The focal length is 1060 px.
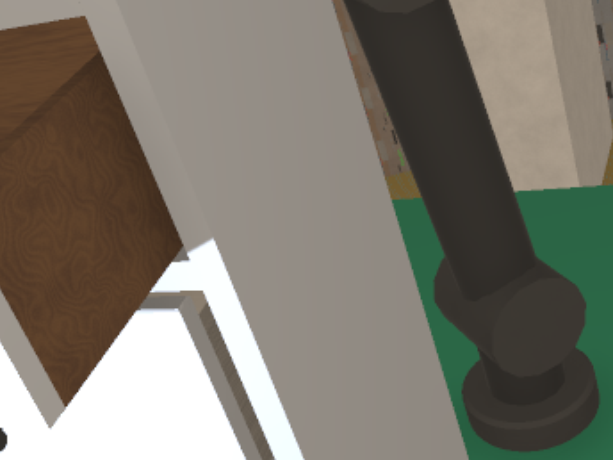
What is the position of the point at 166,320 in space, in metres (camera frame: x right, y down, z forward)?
(-0.066, 0.042, 0.500)

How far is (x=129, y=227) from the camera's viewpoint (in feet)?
1.526

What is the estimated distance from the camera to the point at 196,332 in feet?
1.660

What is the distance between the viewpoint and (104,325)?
0.445 m

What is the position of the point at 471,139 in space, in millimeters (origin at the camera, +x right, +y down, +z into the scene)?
(122, -67, 788)

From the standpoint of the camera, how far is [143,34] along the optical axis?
0.435 meters

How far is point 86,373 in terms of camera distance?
0.433 m

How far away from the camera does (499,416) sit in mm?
921

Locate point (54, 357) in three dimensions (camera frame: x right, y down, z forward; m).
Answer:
(-0.098, 0.050, 0.416)

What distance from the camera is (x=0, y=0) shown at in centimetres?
43.9

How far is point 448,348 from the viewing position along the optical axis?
107.6cm

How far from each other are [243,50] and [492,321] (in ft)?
1.368

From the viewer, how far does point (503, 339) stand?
0.856 metres
